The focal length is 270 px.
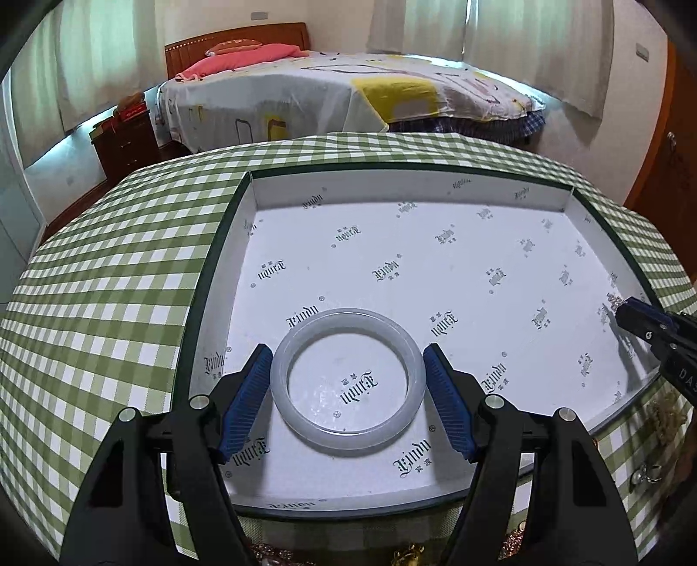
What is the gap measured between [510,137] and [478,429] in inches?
49.46

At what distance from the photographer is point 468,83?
71.3cm

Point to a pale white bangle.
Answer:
(347, 382)

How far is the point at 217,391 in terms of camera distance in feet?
0.255

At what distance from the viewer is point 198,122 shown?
843 mm

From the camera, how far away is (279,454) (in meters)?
0.097

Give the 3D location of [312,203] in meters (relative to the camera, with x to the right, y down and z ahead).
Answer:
(-0.030, -0.064, 0.212)

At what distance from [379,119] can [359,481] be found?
44.0 centimetres

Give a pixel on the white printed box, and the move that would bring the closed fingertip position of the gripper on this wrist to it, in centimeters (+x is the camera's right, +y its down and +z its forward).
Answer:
(436,205), offset (7.5, -9.9, 8.5)

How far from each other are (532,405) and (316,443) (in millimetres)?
112

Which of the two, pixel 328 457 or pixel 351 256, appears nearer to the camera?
pixel 328 457

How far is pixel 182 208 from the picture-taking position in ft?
0.728

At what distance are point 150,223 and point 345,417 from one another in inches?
9.87

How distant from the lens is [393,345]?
0.132 m

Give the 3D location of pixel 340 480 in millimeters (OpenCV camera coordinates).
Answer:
(-4, 85, 91)

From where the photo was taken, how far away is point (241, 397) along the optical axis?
3.07 inches

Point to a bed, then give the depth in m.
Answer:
(349,96), 0.348 m

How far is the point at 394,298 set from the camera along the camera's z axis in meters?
0.154

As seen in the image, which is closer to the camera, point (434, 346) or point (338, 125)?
point (434, 346)

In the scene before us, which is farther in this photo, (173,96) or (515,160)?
(173,96)
